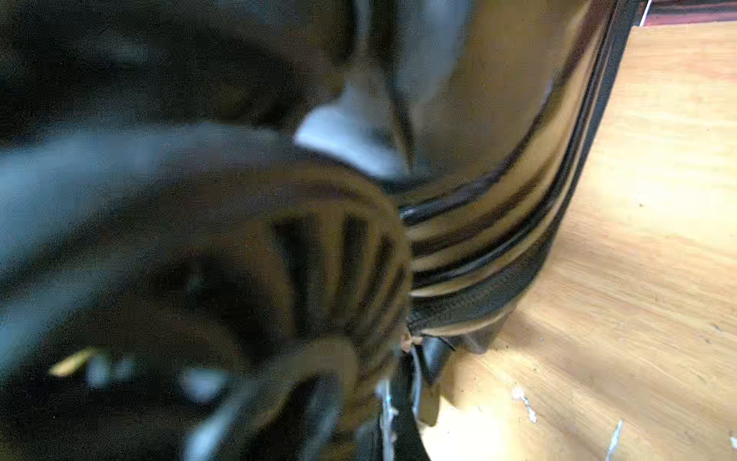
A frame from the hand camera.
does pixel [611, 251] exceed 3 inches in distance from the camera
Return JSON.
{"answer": true}
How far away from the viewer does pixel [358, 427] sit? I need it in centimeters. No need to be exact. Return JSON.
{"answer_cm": 7}
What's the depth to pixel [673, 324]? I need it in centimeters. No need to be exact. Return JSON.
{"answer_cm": 15}
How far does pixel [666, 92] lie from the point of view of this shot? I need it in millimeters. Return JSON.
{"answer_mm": 241}
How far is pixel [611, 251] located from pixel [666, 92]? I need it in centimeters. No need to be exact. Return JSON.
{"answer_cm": 19}
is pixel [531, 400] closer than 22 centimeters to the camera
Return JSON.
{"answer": true}
